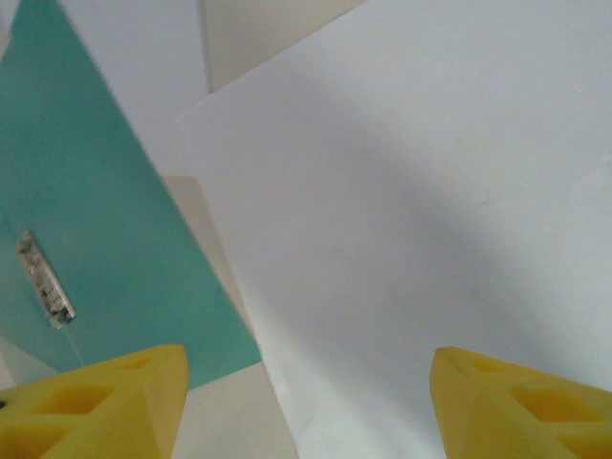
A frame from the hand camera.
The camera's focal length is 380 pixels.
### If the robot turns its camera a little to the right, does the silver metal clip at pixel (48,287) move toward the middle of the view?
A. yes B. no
B.

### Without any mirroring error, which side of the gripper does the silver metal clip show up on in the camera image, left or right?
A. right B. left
B.

